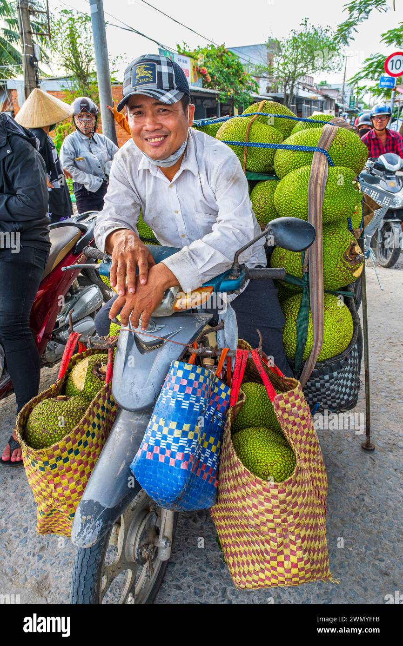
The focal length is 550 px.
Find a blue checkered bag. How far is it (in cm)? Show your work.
Position in the image: (184, 440)
Edges: (171, 508), (197, 366)
Apparent span = sqrt((197 - 171)**2 + (508 - 366)**2) = 144 px
Actual span ~ 34.9 cm
Distance = focal length * actual span / apparent span = 550 * 34.9 / 144 = 133.3 cm
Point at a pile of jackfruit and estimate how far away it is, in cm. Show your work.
Position in the image: (296, 205)
Edges: (277, 102), (343, 351)
Apparent span = sqrt((343 - 277)**2 + (351 - 102)**2) = 258 px
Actual span ~ 92.4 cm
Distance = focal length * actual span / apparent span = 550 * 92.4 / 258 = 197.0 cm
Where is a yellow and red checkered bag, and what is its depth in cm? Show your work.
Position in the image: (270, 508)
Edges: (257, 351), (276, 585)
Apparent span = sqrt((276 - 257)**2 + (585 - 351)**2) = 235 px
Actual span ~ 59.8 cm
Distance = focal length * actual span / apparent span = 550 * 59.8 / 235 = 140.0 cm
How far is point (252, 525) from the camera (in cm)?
137.7
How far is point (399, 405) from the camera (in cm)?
265.9
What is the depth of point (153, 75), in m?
1.453
